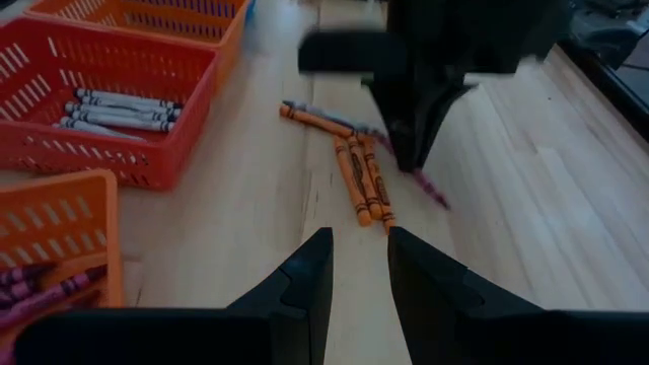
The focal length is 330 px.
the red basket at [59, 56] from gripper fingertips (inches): 11.7
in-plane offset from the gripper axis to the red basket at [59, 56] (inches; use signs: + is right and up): -8.8, 2.3
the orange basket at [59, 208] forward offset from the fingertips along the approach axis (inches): 2.1
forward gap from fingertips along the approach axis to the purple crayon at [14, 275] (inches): 1.9
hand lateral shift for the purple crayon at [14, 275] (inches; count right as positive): -6.8
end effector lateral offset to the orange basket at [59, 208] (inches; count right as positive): -5.8
